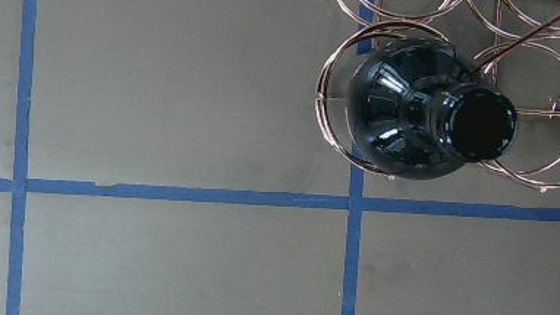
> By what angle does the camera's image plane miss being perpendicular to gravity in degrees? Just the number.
5
